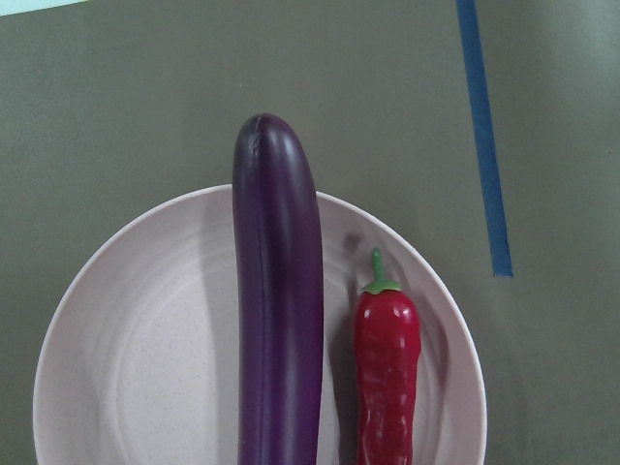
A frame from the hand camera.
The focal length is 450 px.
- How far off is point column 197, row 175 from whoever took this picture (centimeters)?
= 26.0
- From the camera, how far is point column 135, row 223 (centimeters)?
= 22.8
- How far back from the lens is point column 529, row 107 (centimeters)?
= 24.6
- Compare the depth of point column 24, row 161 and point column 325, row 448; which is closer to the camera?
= point column 325, row 448
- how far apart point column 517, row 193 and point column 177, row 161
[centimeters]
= 19.0
